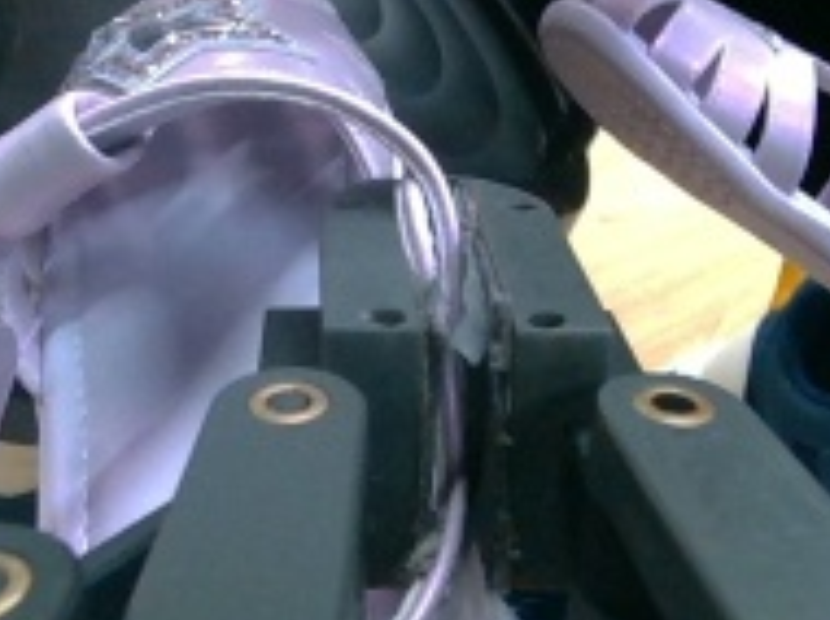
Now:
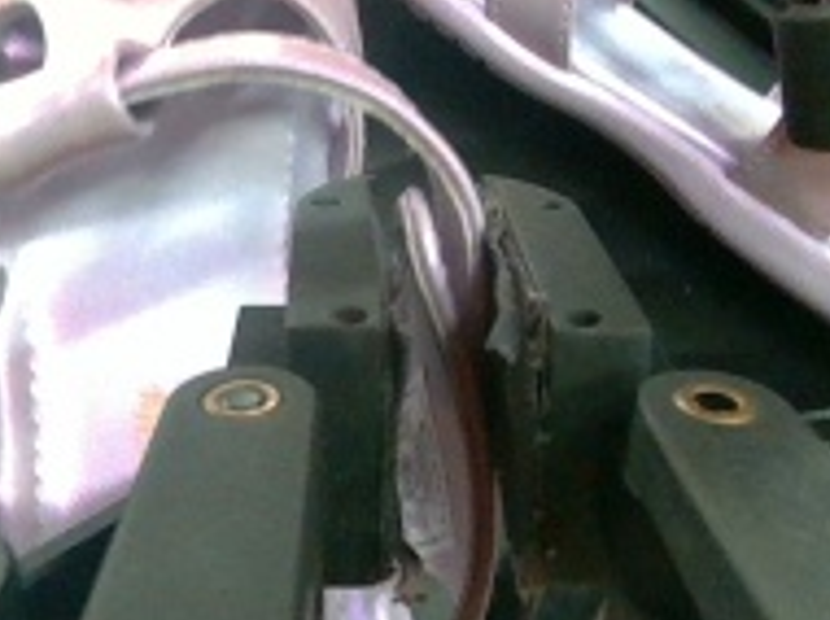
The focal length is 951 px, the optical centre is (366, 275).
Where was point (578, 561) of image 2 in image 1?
on the gripper
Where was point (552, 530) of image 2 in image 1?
on the gripper
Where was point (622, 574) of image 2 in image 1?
on the gripper
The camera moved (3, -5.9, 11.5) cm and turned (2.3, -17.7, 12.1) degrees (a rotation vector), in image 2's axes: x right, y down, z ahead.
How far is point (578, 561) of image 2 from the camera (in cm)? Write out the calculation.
In image 1: it moves with the camera, so can't triangulate
Estimated depth ≈ 8.7 cm
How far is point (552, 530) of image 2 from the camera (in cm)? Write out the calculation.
In image 1: it moves with the camera, so can't triangulate
Estimated depth ≈ 8.7 cm
